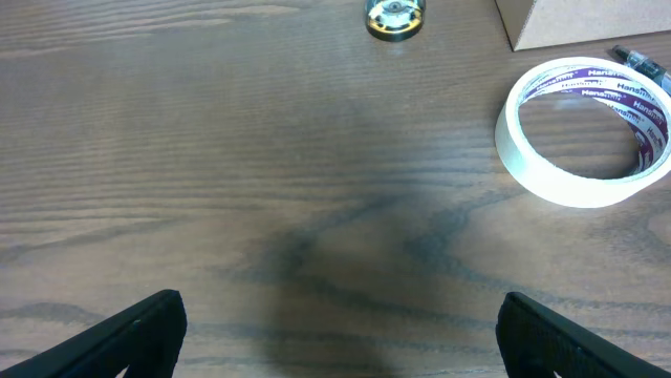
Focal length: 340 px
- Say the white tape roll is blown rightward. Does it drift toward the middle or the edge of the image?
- The edge
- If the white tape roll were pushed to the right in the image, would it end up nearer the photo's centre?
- No
